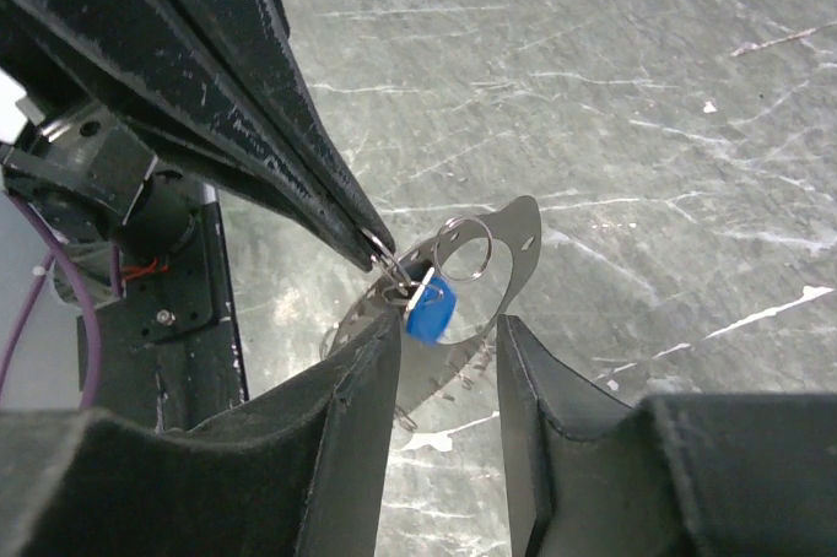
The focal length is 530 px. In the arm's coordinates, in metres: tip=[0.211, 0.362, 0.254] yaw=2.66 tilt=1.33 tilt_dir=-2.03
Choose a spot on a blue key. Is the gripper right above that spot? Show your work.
Blue key: pixel (432, 304)
Going straight down, the gripper lands at: (498, 442)
Error right in the picture ≈ -0.009 m
Error up in the picture ≈ 0.015 m
Picture right, in the arm's axes = (cos(yaw), sin(yaw)) = (cos(2.66), sin(2.66)) = (-0.886, 0.463)
Picture up, in the arm's axes = (-sin(yaw), cos(yaw)) = (-0.463, -0.886)
Move = error right × picture right + error up × picture up = -0.009 × (-0.886, 0.463) + 0.015 × (-0.463, -0.886) = (0.001, -0.017) m
Target = tip + move = (0.211, 0.362) + (0.001, -0.017) = (0.212, 0.345) m
Distance to move = √(0.001² + (-0.017)²) = 0.017 m
Lined up (within 0.02 m)? 0.017 < 0.02, so yes
